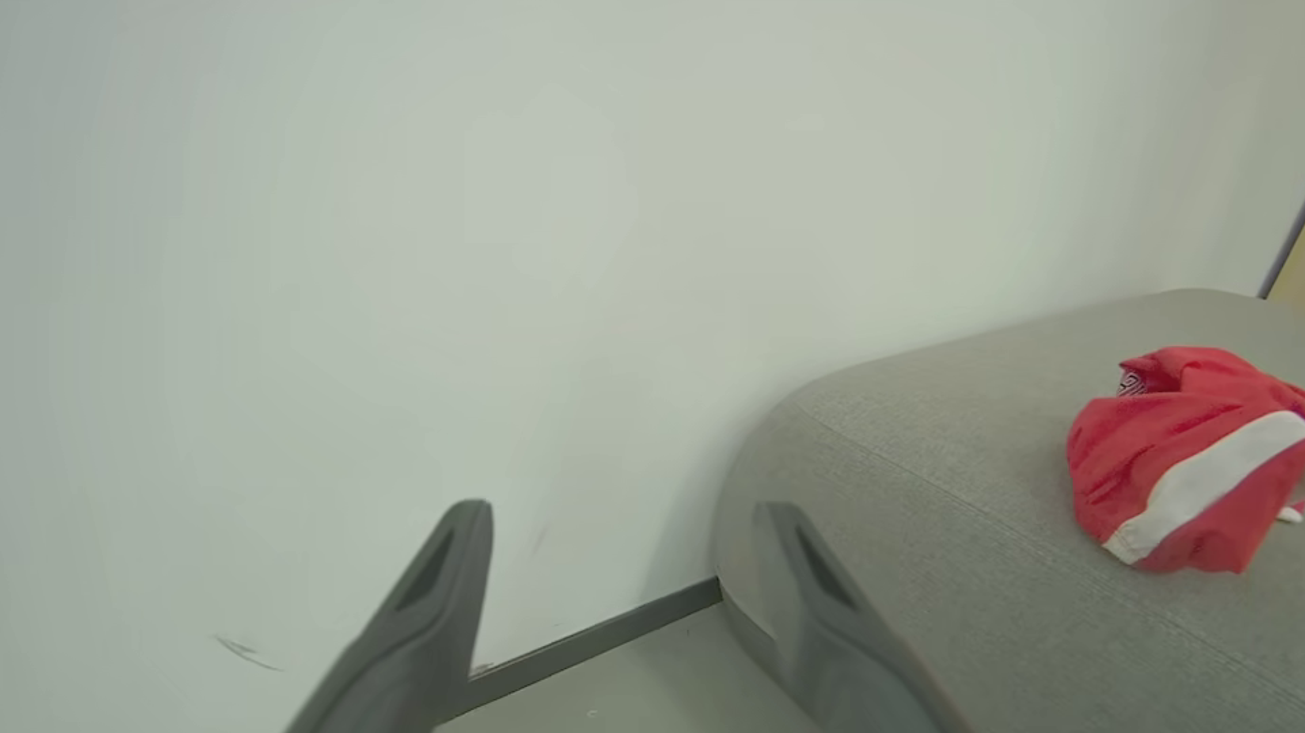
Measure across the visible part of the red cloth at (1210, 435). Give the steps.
True span ≈ 15.0 cm
Opposite edges: (1106, 546), (1270, 374)
Apparent span = √((1270 − 1106)² + (546 − 374)²) = 238 px
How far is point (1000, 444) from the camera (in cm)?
51.1
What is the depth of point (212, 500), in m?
0.43
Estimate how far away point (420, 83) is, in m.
0.39
